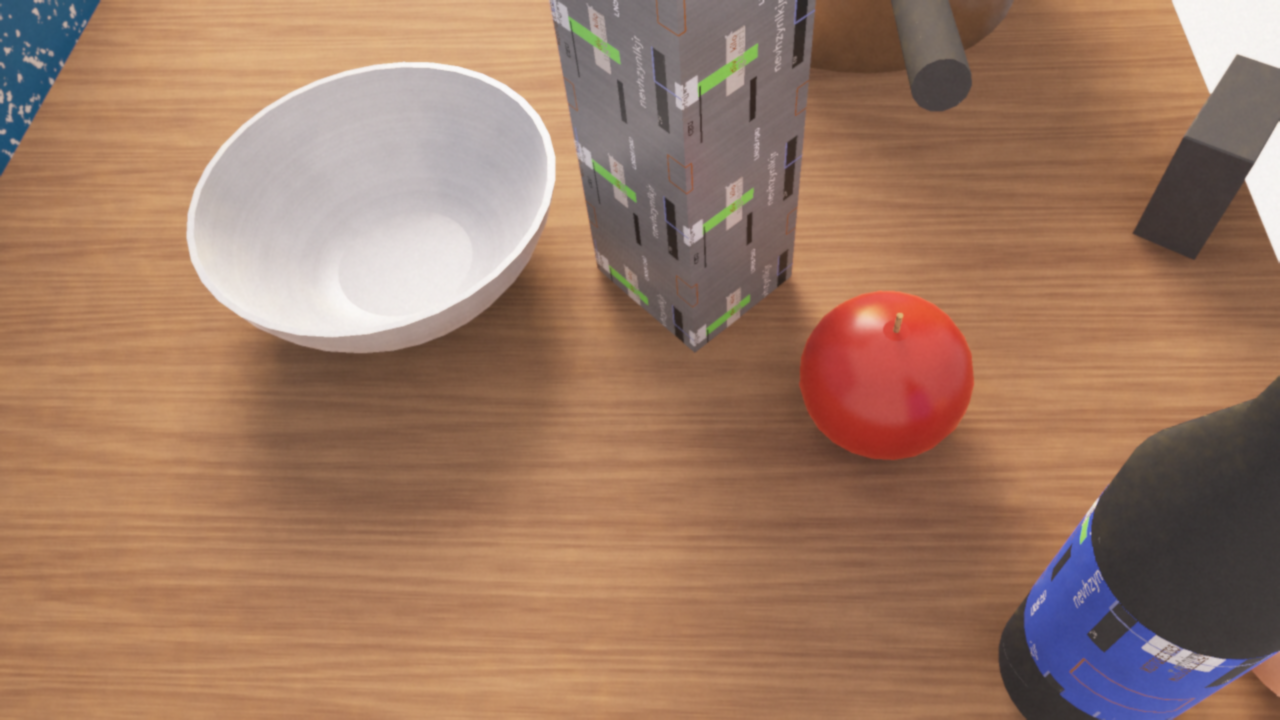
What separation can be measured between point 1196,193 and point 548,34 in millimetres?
375

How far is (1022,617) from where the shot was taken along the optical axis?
0.34 m

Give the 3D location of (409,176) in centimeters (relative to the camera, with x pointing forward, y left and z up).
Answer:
(52.7, 12.6, 10.1)

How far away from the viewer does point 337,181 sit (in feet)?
1.71

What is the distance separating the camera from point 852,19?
0.53 meters

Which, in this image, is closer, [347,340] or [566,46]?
[566,46]

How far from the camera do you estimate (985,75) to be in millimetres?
553

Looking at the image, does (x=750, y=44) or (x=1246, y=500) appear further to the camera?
(x=750, y=44)

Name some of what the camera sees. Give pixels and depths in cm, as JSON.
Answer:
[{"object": "box", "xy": [1214, 157], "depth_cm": 42.4}]

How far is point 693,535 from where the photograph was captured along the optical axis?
410mm

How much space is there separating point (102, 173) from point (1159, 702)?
23.09 inches

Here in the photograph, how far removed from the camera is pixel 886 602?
0.39 metres

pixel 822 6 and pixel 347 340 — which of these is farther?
pixel 822 6

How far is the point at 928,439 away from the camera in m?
0.39

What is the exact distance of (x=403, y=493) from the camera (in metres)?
0.43

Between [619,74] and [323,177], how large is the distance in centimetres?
23.0

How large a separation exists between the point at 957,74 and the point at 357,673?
12.95 inches

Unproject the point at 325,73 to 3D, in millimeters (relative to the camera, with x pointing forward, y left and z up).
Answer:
(599, 196, 179)
